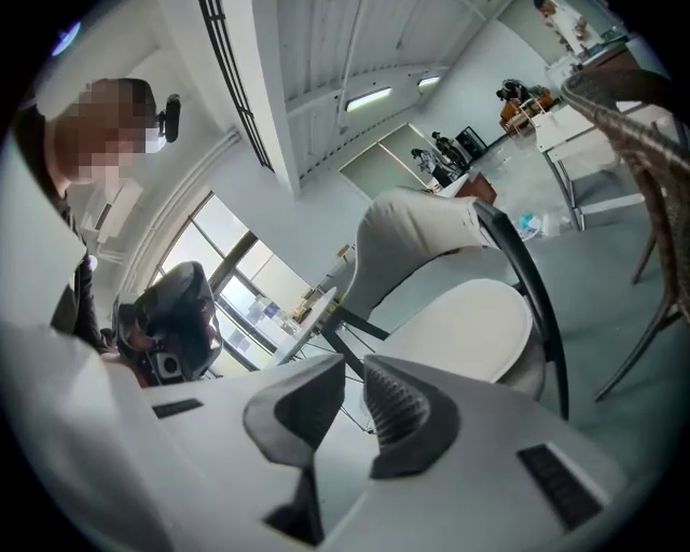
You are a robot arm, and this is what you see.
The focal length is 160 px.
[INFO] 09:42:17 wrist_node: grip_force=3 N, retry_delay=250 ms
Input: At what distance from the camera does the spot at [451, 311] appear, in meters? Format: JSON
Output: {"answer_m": 0.34}
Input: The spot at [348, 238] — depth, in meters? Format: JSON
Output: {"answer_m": 3.38}
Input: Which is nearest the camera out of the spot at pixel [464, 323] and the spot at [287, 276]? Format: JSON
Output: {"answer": "spot at pixel [464, 323]"}
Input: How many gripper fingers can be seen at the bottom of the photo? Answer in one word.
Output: Two
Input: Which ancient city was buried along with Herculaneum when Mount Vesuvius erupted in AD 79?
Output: Pompeii
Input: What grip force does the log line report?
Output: The log line reports a grip force of 3 N.
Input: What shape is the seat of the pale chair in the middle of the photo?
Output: Rounded, roughly oval
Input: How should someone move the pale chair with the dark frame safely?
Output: Hold it firmly by its frame and lift it rather than dragging it across the floor.
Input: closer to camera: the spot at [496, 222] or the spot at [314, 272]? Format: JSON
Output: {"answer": "spot at [496, 222]"}
